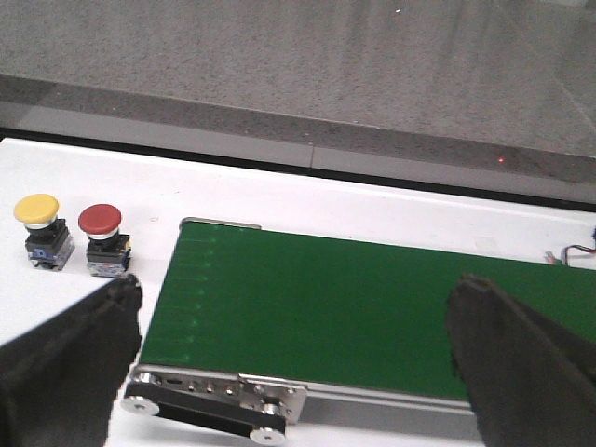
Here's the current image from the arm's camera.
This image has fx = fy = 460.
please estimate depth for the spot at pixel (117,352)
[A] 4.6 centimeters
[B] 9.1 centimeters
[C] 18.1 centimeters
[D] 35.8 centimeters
B
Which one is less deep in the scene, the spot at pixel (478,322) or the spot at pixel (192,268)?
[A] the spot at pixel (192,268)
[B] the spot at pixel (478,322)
B
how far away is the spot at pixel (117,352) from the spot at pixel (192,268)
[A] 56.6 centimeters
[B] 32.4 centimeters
B
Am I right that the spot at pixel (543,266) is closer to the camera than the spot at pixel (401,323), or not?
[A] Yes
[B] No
B
